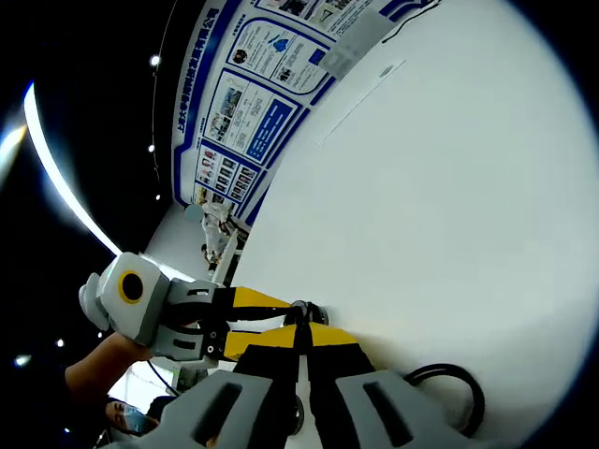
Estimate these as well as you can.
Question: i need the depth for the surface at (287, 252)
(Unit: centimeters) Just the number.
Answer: 27.9

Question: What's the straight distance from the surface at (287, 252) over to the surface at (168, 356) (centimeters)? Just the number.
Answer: 20.5

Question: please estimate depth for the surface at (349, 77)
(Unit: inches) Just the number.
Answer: 23.0

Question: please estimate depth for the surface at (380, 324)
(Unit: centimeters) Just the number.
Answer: 9.4

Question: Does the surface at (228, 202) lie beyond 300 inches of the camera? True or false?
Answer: False.

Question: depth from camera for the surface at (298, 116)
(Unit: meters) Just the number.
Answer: 2.032

